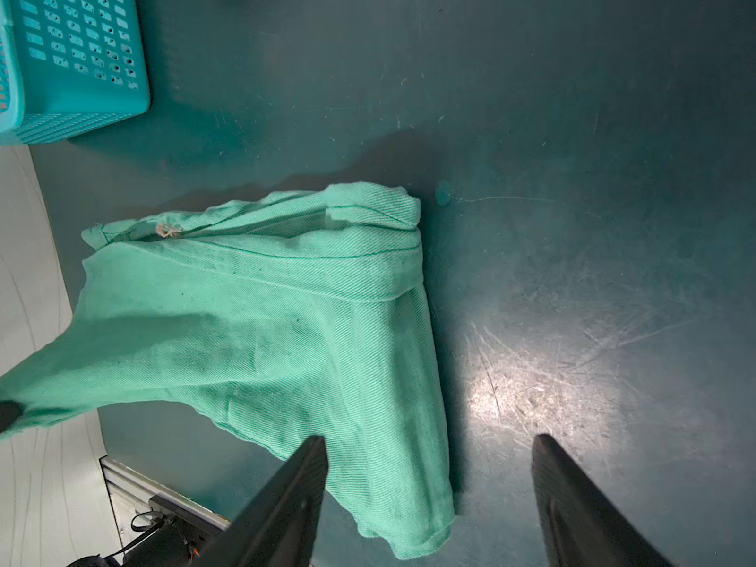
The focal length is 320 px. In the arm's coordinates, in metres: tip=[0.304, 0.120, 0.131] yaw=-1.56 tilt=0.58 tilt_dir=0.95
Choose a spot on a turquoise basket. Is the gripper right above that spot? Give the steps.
Turquoise basket: at (50, 57)
Spot straight below the gripper: (507, 340)
Error right in the picture ≈ -0.364 m
Error up in the picture ≈ 0.196 m
Picture right, in the arm's axes = (cos(yaw), sin(yaw)) = (cos(-1.56), sin(-1.56)) = (0.011, -1.000)
Picture up, in the arm's axes = (-sin(yaw), cos(yaw)) = (1.000, 0.011)
Move = error right × picture right + error up × picture up = -0.364 × (0.011, -1.000) + 0.196 × (1.000, 0.011) = (0.192, 0.366) m
New position = tip + move = (0.304, 0.120) + (0.192, 0.366) = (0.496, 0.486) m
Length of the move = √(0.192² + 0.366²) = 0.413 m
Lined up (within 0.02 m)? 0.413 ≥ 0.02, so no
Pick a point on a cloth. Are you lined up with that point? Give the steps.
Cloth: at (261, 317)
Spot straight below the gripper: (507, 340)
Error right in the picture ≈ -0.199 m
Error up in the picture ≈ -0.004 m
Picture right, in the arm's axes = (cos(yaw), sin(yaw)) = (cos(-1.56), sin(-1.56)) = (0.011, -1.000)
Picture up, in the arm's axes = (-sin(yaw), cos(yaw)) = (1.000, 0.011)
Move = error right × picture right + error up × picture up = -0.199 × (0.011, -1.000) + (-0.004) × (1.000, 0.011) = (-0.006, 0.199) m
New position = tip + move = (0.304, 0.120) + (-0.006, 0.199) = (0.298, 0.319) m
Length of the move = √((-0.006)² + 0.199²) = 0.199 m
Lined up (within 0.02 m)? 0.199 ≥ 0.02, so no
